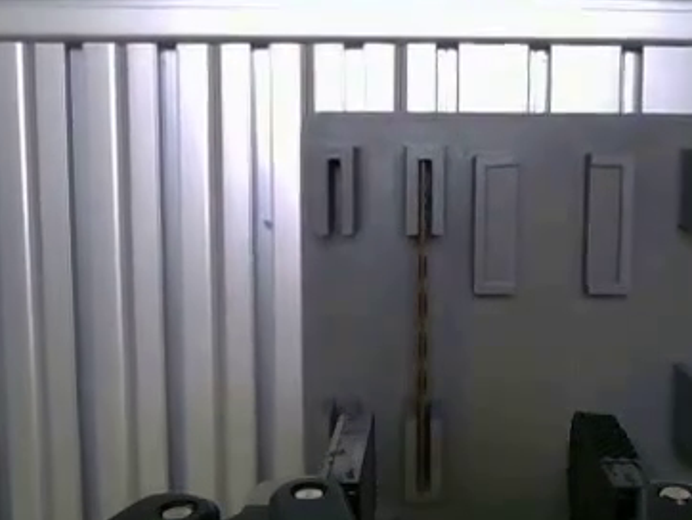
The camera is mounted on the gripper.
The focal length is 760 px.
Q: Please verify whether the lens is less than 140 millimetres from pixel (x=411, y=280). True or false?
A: false
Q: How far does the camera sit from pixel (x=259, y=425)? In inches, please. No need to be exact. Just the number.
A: 14
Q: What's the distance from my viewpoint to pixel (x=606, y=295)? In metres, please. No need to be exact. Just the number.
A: 0.31
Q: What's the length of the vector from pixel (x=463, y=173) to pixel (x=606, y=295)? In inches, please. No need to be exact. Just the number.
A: 3
